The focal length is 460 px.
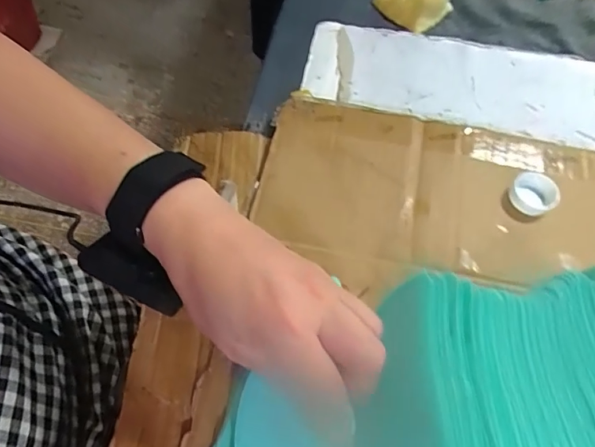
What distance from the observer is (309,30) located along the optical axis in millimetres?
664

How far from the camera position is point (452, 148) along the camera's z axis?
0.377 m

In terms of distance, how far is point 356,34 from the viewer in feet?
1.557

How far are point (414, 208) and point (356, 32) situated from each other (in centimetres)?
22.5

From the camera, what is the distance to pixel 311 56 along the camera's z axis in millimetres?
452

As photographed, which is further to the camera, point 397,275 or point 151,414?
point 397,275

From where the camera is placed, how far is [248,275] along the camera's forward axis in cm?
23.6

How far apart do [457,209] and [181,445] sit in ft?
0.822

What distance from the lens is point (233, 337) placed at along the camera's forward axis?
9.36 inches

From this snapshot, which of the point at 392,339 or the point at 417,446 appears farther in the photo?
the point at 392,339

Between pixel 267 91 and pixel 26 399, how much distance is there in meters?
0.678

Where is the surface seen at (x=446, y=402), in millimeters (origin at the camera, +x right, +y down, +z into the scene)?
(79, 95, 245)

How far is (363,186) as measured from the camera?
36.6 cm

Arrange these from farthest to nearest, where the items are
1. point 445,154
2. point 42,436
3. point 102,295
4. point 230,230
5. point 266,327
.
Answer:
1. point 102,295
2. point 445,154
3. point 42,436
4. point 230,230
5. point 266,327

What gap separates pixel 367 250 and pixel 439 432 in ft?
0.436

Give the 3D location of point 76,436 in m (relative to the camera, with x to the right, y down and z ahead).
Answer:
(-0.177, 0.171, 0.358)

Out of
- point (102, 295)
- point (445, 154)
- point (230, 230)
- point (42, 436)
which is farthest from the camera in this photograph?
point (102, 295)

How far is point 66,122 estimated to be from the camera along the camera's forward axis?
28.0 centimetres

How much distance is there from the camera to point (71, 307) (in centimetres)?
39.5

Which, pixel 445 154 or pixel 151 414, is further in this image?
pixel 445 154

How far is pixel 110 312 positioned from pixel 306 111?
0.266m

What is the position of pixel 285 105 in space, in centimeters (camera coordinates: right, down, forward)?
(-1.1, -10.3, 39.9)

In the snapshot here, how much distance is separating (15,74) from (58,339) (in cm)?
21.7
